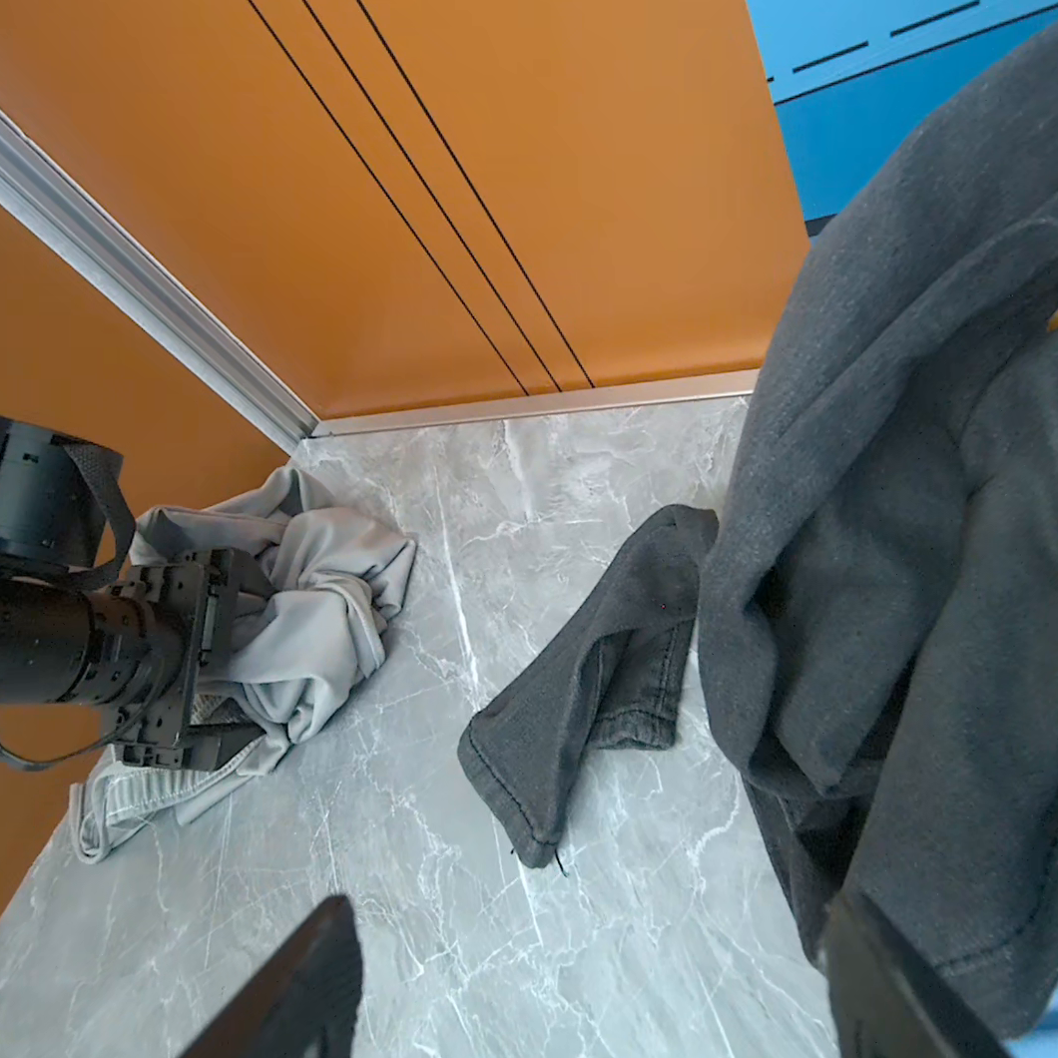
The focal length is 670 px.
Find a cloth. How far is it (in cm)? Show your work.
Position in the image: (597, 694)
Endpoints: (556, 634), (675, 737)
Span in the image = √((675 - 556)² + (737 - 634)²) = 157 px
True span ≈ 8.4 cm
Distance = focal length × true span / span in the image = 670 × 8.4 / 157 = 35.8 cm
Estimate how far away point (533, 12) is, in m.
0.348
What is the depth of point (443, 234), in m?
0.491
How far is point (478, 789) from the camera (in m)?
0.355
